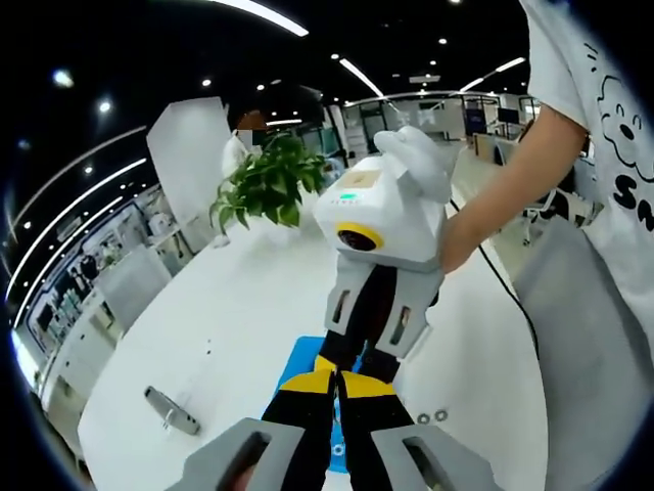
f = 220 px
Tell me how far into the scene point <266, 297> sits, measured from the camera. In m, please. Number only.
0.482
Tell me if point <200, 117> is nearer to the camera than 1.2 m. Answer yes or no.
No
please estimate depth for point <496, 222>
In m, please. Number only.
0.166
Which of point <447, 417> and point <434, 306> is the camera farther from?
point <434, 306>
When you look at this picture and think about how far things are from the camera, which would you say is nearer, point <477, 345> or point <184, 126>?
point <477, 345>
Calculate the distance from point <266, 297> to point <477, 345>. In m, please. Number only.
0.440
